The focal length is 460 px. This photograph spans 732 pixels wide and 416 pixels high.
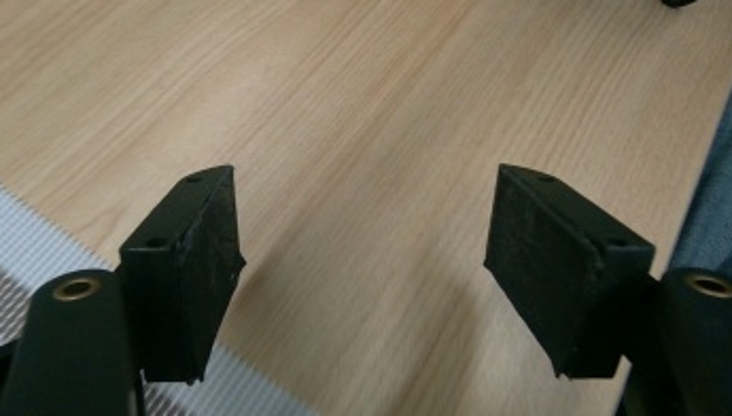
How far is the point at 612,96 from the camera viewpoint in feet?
0.490

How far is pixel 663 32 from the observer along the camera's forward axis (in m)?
0.164

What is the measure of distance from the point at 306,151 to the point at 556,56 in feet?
0.293

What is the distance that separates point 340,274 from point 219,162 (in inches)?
1.80

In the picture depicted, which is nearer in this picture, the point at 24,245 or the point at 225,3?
the point at 24,245

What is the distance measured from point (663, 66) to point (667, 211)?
5.4 centimetres

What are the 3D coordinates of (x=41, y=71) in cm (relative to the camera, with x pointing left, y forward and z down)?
(9.6, 13.1, -4.1)

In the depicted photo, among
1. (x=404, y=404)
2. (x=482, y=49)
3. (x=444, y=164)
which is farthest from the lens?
(x=482, y=49)

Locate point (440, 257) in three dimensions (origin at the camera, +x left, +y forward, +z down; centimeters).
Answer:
(-1.9, 12.0, 1.3)

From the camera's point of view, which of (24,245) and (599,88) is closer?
(24,245)

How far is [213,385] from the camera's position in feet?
0.329

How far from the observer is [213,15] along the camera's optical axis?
0.147m

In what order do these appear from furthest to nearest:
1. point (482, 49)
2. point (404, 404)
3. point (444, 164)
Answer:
point (482, 49), point (444, 164), point (404, 404)

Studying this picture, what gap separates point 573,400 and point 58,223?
0.435 feet

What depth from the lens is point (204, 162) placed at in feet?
0.406

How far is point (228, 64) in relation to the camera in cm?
13.9

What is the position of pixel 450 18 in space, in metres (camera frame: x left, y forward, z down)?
(-0.028, 0.157, -0.063)

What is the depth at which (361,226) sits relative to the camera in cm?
12.1

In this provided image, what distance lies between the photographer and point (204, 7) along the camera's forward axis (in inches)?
5.82

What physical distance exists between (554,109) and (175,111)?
11.3 cm

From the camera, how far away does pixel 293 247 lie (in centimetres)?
11.6

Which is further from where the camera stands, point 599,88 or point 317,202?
point 599,88

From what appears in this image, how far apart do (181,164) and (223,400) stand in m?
0.062
